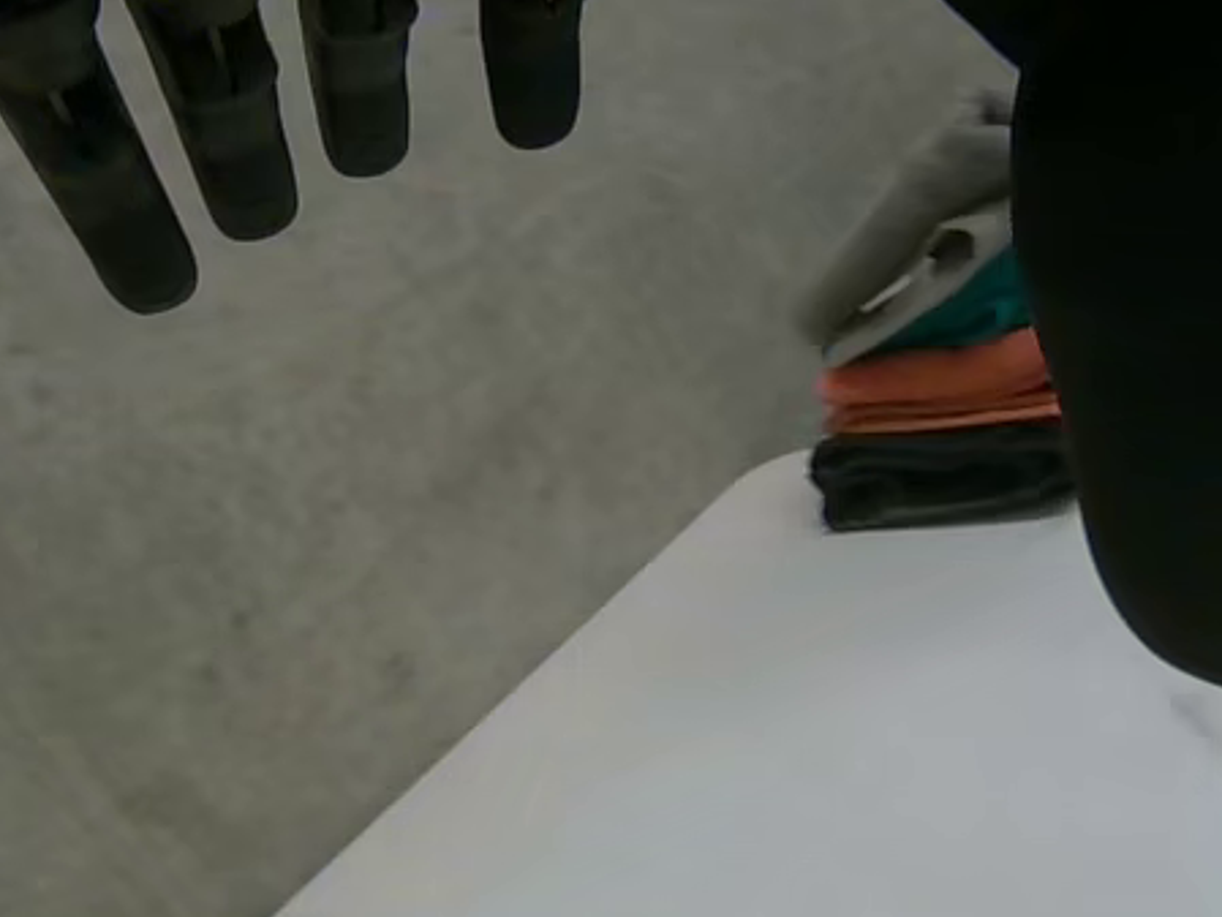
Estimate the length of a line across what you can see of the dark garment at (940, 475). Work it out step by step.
Real size ~ 5.6 cm
Edge pixels: (938, 435), (944, 521)
Size in the image = sqrt((944 - 938)**2 + (521 - 435)**2) = 86 px
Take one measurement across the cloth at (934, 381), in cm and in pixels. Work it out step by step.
Real size ~ 5.0 cm
Edge pixels: (928, 349), (943, 427)
Size in the image = sqrt((943 - 928)**2 + (427 - 349)**2) = 79 px
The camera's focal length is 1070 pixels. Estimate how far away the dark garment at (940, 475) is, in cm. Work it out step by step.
Depth = focal length * real size / size in the image = 1070 * 5.6 / 86 = 69.7 cm
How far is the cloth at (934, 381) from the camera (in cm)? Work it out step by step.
Depth = focal length * real size / size in the image = 1070 * 5.0 / 79 = 67.7 cm
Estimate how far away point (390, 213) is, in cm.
82.2
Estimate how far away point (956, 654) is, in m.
0.539
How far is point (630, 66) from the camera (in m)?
1.019
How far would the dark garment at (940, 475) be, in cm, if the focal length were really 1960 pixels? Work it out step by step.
Depth = focal length * real size / size in the image = 1960 * 5.6 / 86 = 127.6 cm
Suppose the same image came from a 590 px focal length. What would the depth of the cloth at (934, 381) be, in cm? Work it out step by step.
Depth = focal length * real size / size in the image = 590 * 5.0 / 79 = 37.3 cm
